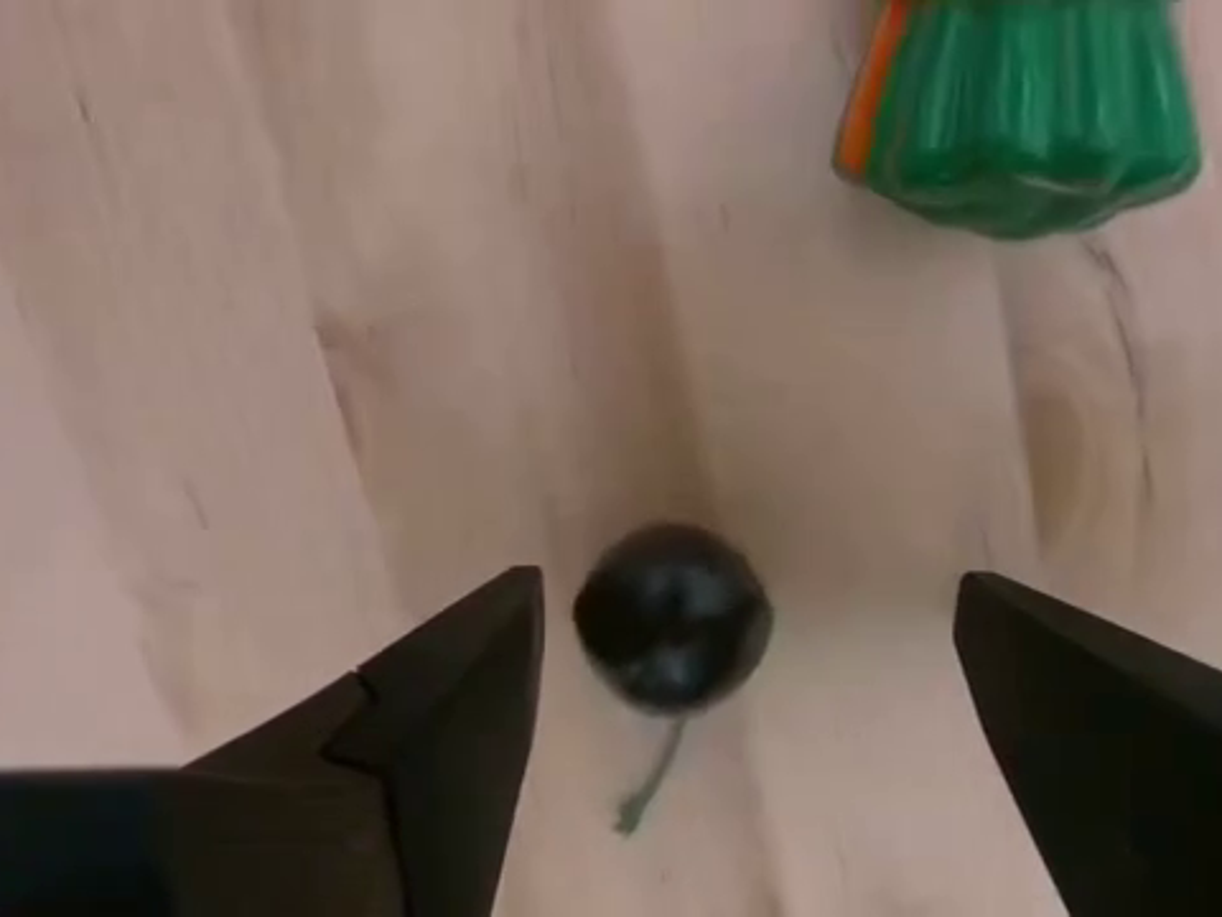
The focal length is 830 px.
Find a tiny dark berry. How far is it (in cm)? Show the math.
Position in the image: (673, 615)
Endpoints: (574, 613), (704, 710)
Apparent size = √((704 − 574)² + (710 − 613)²) = 162 px
Real size ≈ 2.2 cm
Distance from the camera = focal length × real size ÷ apparent size = 830 × 2.2 ÷ 162 = 11.3 cm
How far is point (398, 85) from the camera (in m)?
0.113
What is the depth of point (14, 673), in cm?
14.1
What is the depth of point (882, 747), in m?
0.123
